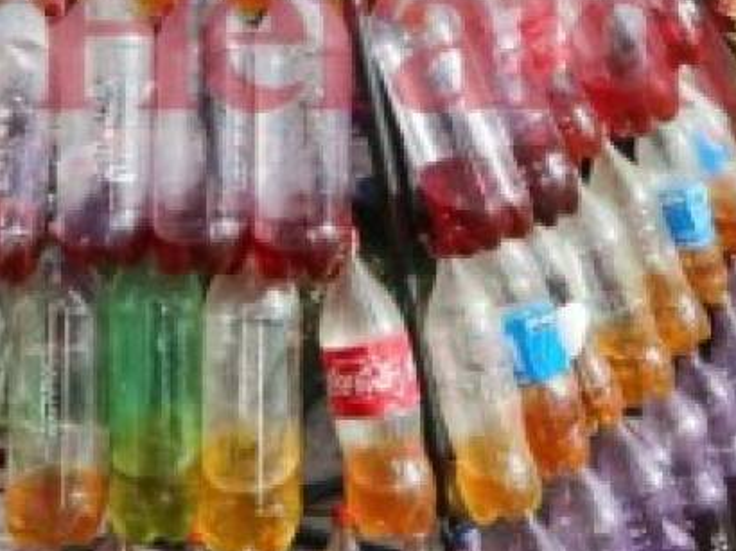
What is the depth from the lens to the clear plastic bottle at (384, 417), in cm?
275.6
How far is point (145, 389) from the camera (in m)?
2.820
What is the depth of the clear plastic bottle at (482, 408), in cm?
286.3
